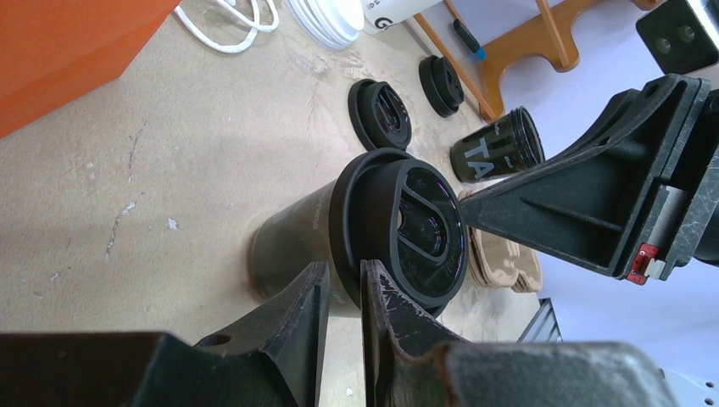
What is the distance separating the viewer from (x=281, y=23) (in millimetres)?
301

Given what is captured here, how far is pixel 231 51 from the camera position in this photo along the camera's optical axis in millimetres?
248

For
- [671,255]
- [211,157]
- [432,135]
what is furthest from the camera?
[432,135]

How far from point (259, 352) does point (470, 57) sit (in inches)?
28.36

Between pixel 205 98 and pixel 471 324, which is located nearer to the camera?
pixel 205 98

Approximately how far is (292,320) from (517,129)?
43.0 cm

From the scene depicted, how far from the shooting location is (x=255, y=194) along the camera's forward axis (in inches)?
9.32

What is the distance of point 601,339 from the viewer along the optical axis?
25.96 inches

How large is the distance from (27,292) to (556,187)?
0.795 feet

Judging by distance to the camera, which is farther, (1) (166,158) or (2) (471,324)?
(2) (471,324)

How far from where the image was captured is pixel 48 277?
0.480ft

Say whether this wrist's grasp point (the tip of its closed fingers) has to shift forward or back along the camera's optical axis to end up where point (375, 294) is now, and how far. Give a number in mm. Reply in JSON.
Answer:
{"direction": "back", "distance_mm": 42}

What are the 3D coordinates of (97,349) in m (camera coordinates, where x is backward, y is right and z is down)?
(-0.033, -0.025, 0.013)

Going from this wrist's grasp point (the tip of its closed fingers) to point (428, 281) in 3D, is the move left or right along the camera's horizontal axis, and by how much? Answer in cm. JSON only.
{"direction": "right", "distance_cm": 3.7}

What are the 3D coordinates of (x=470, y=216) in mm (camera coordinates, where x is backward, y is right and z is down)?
(-201, 58, 5)

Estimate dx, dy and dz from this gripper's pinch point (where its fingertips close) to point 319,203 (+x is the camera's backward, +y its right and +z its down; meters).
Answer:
(-0.024, -0.014, -0.027)

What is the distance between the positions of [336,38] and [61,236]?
0.27m

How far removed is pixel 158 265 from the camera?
0.18 meters

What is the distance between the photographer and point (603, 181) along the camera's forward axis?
0.19 m

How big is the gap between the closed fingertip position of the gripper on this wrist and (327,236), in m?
0.02

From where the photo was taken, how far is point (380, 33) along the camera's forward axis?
0.44 m

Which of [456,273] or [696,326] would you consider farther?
[696,326]

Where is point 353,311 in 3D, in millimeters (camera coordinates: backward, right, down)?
(-162, -5, 46)

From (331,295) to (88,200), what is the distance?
11.9cm

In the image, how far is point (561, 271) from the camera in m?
0.69

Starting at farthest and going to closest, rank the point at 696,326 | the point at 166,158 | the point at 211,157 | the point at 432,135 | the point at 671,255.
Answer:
the point at 696,326 → the point at 432,135 → the point at 211,157 → the point at 166,158 → the point at 671,255

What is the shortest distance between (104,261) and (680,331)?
2.562 ft
